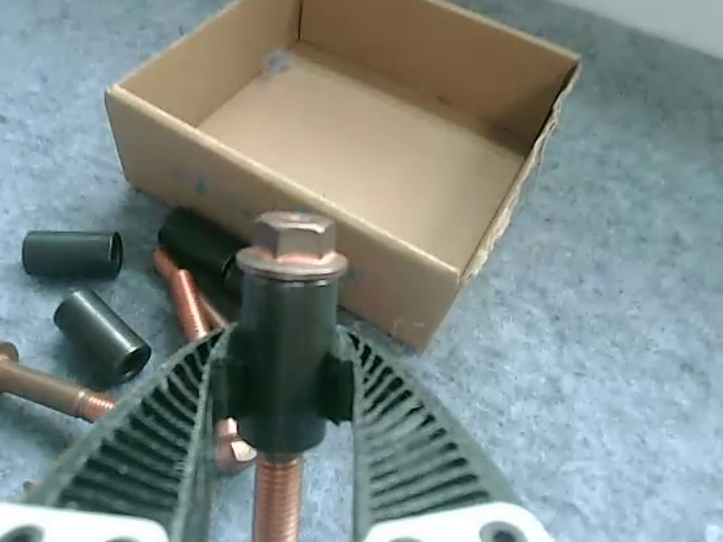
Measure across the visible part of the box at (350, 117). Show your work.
True size: about 15.7 cm
Edge pixels: (197, 29), (511, 210)
Size in the image = sqrt((511 - 197)^2 + (210 - 29)^2) = 362 px
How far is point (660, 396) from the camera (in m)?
0.228
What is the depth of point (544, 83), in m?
0.288
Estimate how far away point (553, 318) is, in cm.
24.6
